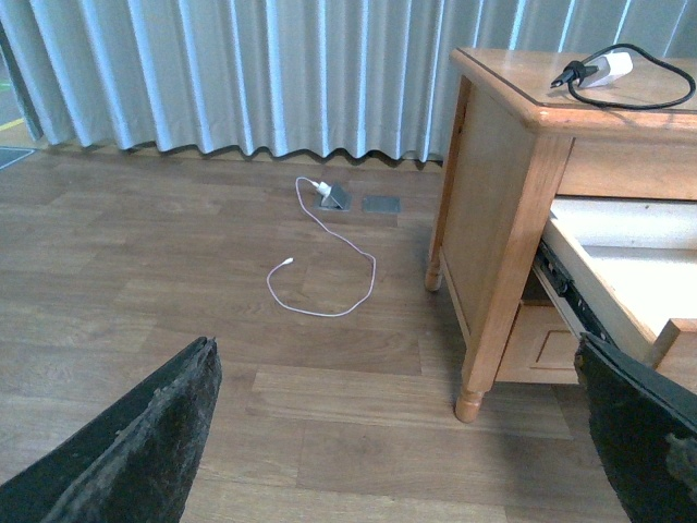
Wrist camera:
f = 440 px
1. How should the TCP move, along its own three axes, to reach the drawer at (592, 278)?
22.2 centimeters right, 14.3 centimeters down, 26.9 centimeters forward
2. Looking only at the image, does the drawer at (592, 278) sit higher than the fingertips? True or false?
true
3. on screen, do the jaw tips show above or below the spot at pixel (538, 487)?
above
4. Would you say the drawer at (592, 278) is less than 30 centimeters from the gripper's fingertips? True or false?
false
